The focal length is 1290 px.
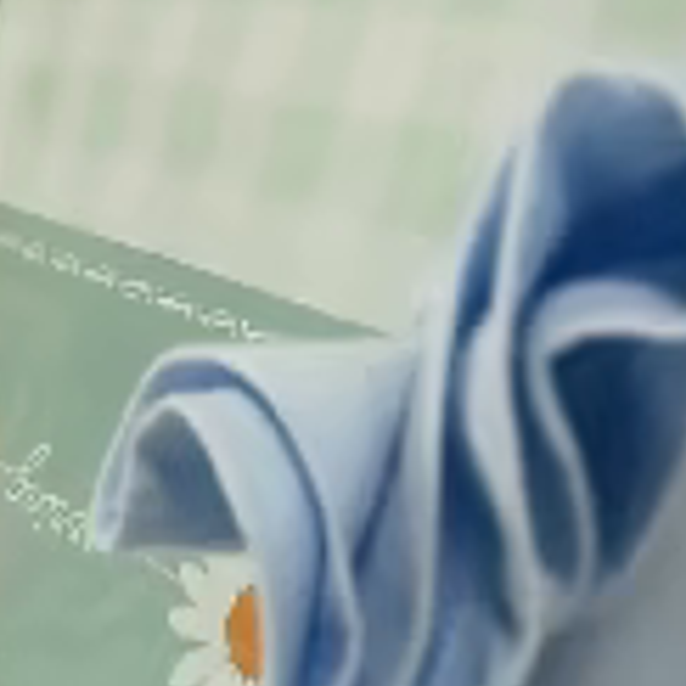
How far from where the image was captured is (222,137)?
0.61m

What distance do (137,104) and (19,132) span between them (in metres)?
0.12

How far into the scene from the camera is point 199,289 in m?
0.60

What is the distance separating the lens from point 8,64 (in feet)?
2.54

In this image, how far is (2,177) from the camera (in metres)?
0.76

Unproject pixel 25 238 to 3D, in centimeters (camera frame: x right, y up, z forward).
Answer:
(-17.9, 5.8, 72.8)

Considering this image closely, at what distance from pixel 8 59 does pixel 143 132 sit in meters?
0.17

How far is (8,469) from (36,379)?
53mm

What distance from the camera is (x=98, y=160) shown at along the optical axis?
0.68 metres

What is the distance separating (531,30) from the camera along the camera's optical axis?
48.0 cm

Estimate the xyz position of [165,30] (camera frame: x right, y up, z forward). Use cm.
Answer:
(-8.8, 15.3, 65.5)

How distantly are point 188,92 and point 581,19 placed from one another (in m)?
0.23

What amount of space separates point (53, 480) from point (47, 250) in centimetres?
13.1

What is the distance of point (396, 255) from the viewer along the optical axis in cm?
50.9

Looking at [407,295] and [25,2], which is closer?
[407,295]

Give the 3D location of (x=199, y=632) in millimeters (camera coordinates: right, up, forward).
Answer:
(-63, -126, 552)

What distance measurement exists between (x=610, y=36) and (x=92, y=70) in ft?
1.10

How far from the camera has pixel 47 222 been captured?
71.3cm

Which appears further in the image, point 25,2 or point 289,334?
point 25,2

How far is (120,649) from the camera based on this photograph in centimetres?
59.6

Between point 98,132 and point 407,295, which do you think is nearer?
point 407,295
